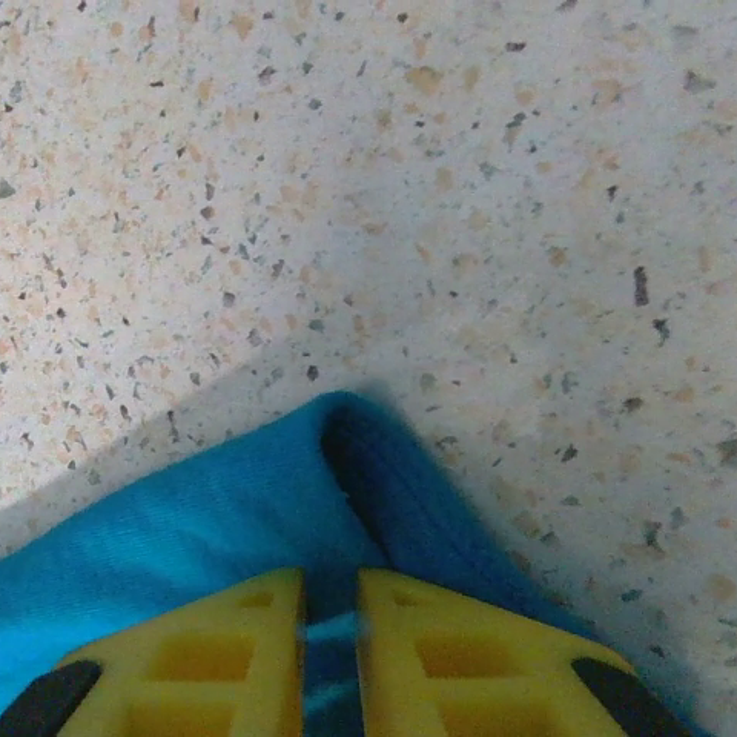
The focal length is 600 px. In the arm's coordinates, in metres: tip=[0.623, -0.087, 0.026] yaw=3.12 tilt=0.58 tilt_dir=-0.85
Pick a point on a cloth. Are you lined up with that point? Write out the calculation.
Cloth: pixel (329, 492)
Going straight down, the gripper lands at: (332, 597)
Gap right in the image: about 0.001 m
Gap up in the image: about 0.017 m
Image right, in the arm's axes = (cos(yaw), sin(yaw)) = (cos(3.12), sin(3.12)) = (-1.000, 0.022)
Image up, in the arm's axes = (-sin(yaw), cos(yaw)) = (-0.022, -1.000)
Move = gap right * image right + gap up * image up = 0.001 * (-1.000, 0.022) + 0.017 * (-0.022, -1.000) = (-0.001, -0.017) m
Target = tip + move = (0.623, -0.087) + (-0.001, -0.017) = (0.622, -0.104) m
Distance to move = sqrt((-0.001)^2 + (-0.017)^2) = 0.017 m
Lined up (within 0.02 m)? 0.017 < 0.02, so yes
